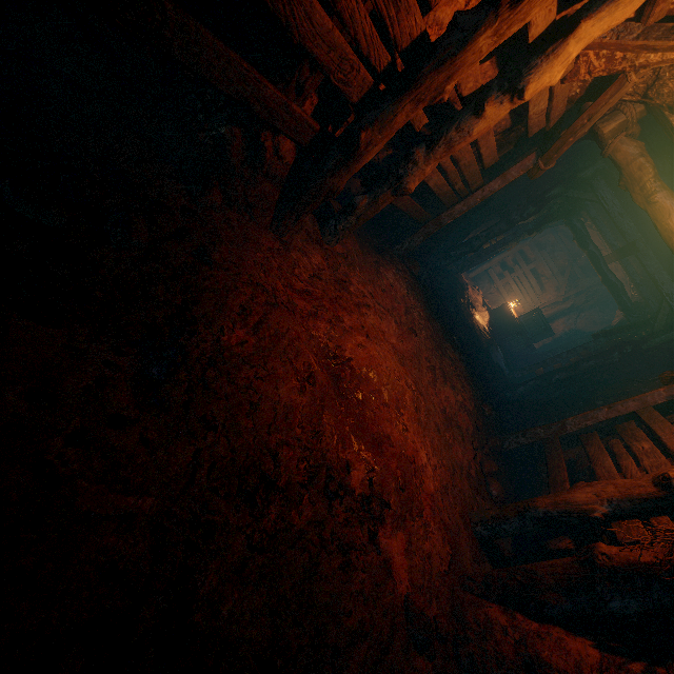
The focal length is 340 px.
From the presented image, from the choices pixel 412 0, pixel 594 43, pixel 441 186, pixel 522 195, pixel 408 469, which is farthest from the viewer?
pixel 522 195

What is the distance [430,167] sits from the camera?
389 centimetres

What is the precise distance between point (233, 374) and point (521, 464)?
6.46 m

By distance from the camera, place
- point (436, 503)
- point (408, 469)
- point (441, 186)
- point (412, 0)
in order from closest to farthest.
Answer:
point (412, 0), point (408, 469), point (436, 503), point (441, 186)

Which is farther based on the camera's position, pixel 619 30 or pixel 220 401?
pixel 619 30

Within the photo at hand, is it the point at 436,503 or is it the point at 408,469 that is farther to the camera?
the point at 436,503

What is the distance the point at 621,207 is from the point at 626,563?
8.67 metres

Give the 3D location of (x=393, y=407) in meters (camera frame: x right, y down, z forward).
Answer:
(0.59, 0.74, 3.54)

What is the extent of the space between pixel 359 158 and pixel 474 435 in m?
4.54

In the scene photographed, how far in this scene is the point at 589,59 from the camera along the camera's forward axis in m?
3.89

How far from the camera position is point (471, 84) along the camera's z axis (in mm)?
3396

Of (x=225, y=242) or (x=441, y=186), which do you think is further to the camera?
(x=441, y=186)

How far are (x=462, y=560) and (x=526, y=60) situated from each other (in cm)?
500

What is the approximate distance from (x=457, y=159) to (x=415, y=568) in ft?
16.3

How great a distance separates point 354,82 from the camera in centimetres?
267

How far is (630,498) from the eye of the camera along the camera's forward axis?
322cm

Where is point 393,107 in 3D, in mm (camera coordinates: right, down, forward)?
(476, -1934, 2846)

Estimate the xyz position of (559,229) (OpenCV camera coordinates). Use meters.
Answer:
(10.15, -4.92, 15.35)

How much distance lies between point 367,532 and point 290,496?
74 cm

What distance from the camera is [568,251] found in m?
15.1

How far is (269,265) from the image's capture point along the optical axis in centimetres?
328

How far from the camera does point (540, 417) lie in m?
7.27

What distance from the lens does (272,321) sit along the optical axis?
263cm
